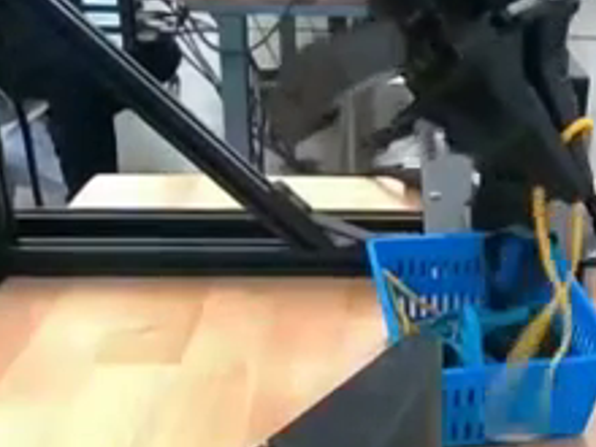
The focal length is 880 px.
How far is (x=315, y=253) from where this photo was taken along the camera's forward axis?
0.633m

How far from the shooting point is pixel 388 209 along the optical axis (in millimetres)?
705

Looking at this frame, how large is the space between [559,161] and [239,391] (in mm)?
245

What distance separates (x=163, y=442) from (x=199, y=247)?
193mm

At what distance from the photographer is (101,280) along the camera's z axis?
0.647m

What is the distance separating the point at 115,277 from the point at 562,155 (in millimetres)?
382

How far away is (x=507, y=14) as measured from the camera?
0.336 m

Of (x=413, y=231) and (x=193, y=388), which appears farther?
(x=413, y=231)

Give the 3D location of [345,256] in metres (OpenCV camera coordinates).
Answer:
(0.035, 0.023, 0.630)

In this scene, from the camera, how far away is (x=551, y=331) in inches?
17.88

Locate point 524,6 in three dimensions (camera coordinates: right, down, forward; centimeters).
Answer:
(8.9, -8.6, 33.9)

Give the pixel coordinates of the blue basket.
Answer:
[494, 361]

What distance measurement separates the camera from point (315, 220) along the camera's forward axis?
63.2 cm

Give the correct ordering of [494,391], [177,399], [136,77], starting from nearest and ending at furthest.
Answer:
[494,391] < [177,399] < [136,77]

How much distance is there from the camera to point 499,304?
1.699ft

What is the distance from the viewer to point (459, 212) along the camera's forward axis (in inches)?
25.50

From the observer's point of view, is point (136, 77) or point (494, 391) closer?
point (494, 391)

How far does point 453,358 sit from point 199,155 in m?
0.223
